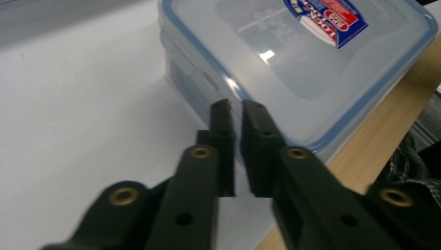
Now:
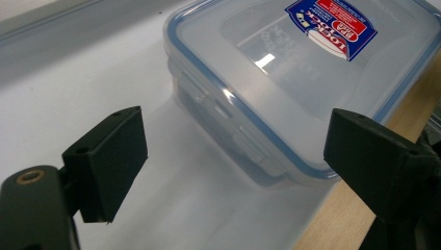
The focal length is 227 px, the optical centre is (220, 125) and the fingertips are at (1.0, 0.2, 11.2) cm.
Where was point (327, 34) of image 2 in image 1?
[318, 22]
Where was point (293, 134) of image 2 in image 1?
[279, 111]
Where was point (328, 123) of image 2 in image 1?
[314, 104]
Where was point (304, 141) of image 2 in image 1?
[291, 119]
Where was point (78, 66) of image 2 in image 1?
[72, 38]
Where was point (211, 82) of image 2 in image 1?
[201, 55]
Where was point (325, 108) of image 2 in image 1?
[311, 90]
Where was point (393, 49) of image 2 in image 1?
[382, 42]
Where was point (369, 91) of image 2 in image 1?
[355, 78]
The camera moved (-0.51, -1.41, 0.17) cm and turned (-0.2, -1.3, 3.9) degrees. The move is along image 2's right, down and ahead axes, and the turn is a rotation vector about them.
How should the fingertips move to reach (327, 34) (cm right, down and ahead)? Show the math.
In image 1: (318, 22)
Lens distortion: small
Corrected for the turn = (318, 22) rotated by (0.2, 1.3, -3.9) degrees = (317, 13)
Shift in y = 13 - 34 = -21 px
Pixels from centre = 13 - 125 = -112 px
Depth = (focal length * move down - pixels from centre * move ahead) / shift = (227 * (-1.41) - (-112) * 0.17) / (-21) = (-320.07 - (-19.04)) / (-21) = -301.03 / (-21) = 14.3 cm
Right of the camera = (x - centre x) * depth / focal length = (327 - 220) * 14.3 / 227 = 6.7 cm
Down from the camera = (y - centre y) * depth / focal length = (34 - 125) * 14.3 / 227 = -5.7 cm
Offset = (right, down, depth) - fingertips = (6.7, -5.7, 14.3) - (1.0, 0.2, 11.2) = (5.7, -5.9, 3.1) cm
Would the fingertips close on that exact spot? no
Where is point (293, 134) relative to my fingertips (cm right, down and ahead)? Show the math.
In image 1: (279, 111)
Lens distortion: small
Corrected for the turn = (279, 111) rotated by (0.2, 1.3, -3.9) degrees = (283, 106)
Shift in y = 106 - 134 = -28 px
Pixels from centre = 106 - 125 = -19 px
Depth = (focal length * move down - pixels from centre * move ahead) / shift = (227 * (-1.41) - (-19) * 0.17) / (-28) = (-320.07 - (-3.23)) / (-28) = -316.84 / (-28) = 11.3 cm
Right of the camera = (x - centre x) * depth / focal length = (293 - 220) * 11.3 / 227 = 3.6 cm
Down from the camera = (y - centre y) * depth / focal length = (134 - 125) * 11.3 / 227 = 0.4 cm
Offset = (right, down, depth) - fingertips = (3.6, 0.4, 11.3) - (1.0, 0.2, 11.2) = (2.6, 0.2, 0.1) cm
Would the fingertips close on that exact spot? maybe
